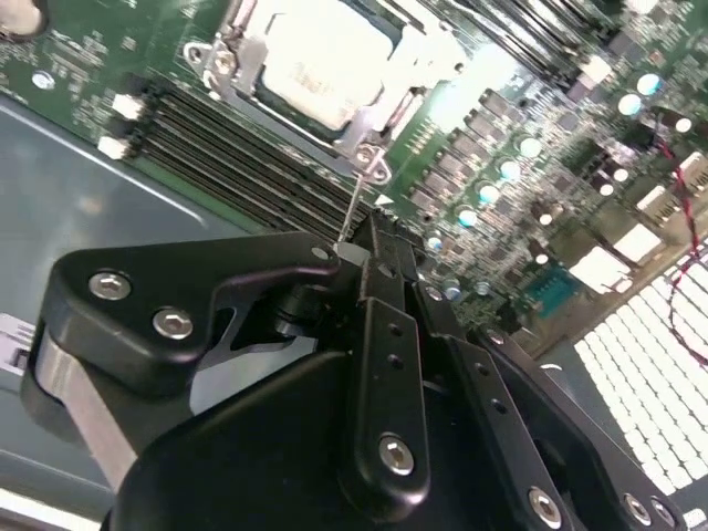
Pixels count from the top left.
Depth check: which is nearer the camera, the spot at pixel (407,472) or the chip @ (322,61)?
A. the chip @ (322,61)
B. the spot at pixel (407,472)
B.

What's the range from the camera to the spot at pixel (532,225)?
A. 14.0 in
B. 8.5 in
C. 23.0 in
B.

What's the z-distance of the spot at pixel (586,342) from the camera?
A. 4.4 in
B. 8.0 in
B.

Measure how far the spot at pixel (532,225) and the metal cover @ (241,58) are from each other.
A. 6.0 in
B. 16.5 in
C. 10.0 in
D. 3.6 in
A.

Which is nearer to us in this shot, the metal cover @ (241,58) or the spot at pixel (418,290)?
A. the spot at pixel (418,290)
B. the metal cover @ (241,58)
A.

